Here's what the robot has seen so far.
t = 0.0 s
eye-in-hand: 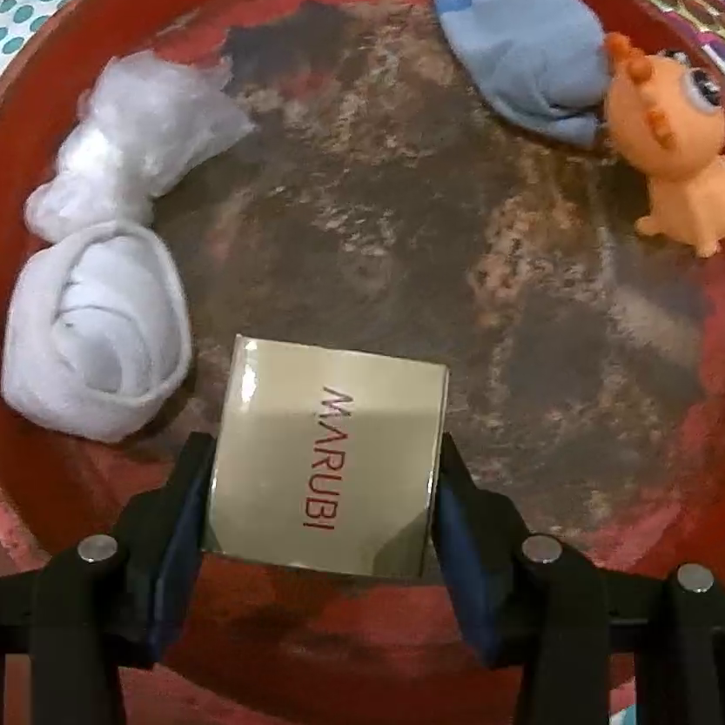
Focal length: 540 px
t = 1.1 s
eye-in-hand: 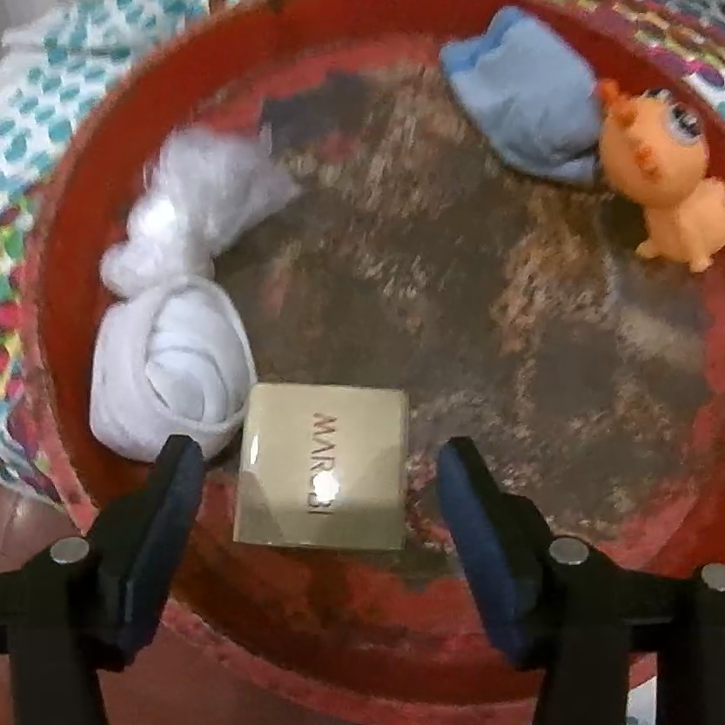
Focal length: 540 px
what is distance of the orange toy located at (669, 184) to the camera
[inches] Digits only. 6.5
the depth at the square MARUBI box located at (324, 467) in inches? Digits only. 5.2
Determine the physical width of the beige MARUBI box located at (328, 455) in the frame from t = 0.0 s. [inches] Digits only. 1.7
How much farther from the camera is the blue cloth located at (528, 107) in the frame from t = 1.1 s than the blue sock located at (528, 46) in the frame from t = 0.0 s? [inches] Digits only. 1.2
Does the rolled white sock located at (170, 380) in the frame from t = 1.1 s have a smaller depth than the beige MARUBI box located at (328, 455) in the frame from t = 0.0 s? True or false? False
